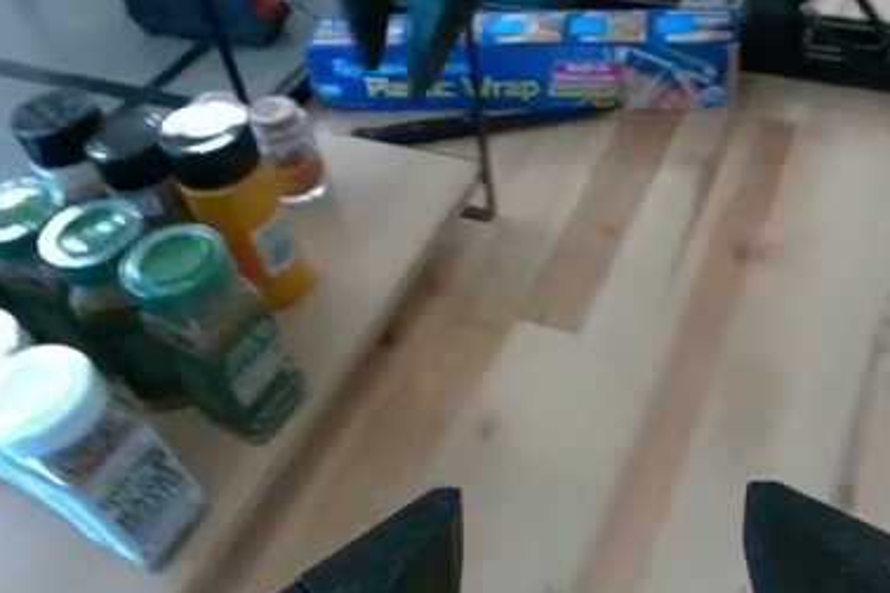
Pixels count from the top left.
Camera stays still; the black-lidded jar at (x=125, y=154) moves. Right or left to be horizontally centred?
right
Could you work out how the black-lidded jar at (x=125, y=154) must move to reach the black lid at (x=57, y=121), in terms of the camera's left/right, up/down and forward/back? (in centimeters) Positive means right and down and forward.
[-4.3, -2.1, 1.4]
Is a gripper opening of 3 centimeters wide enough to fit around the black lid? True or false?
false
